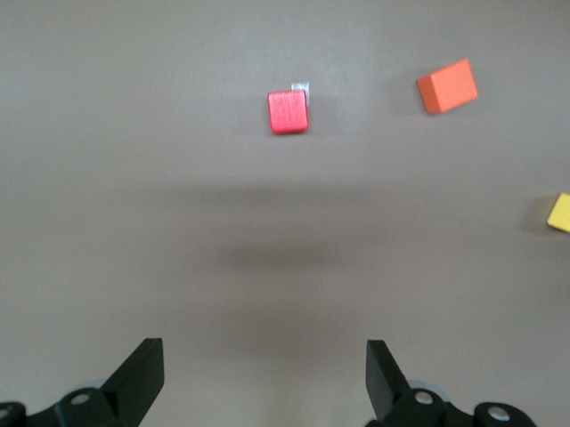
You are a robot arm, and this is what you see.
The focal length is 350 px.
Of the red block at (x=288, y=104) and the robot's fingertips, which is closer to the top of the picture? The red block at (x=288, y=104)
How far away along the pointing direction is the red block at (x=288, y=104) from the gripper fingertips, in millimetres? 294 mm
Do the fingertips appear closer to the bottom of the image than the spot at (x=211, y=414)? No
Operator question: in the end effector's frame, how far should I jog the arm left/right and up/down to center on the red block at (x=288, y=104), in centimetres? Right 1.0 cm, up 18.2 cm
